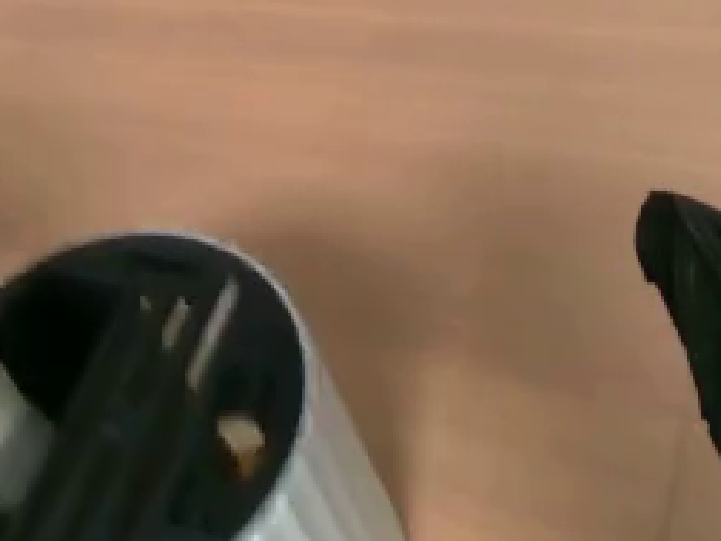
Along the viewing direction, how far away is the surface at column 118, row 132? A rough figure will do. ~0.71m
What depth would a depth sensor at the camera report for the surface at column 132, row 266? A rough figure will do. ~0.33m
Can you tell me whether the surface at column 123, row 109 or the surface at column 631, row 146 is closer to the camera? the surface at column 631, row 146
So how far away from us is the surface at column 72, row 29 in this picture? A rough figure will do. ~0.79m
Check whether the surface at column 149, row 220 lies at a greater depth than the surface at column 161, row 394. yes
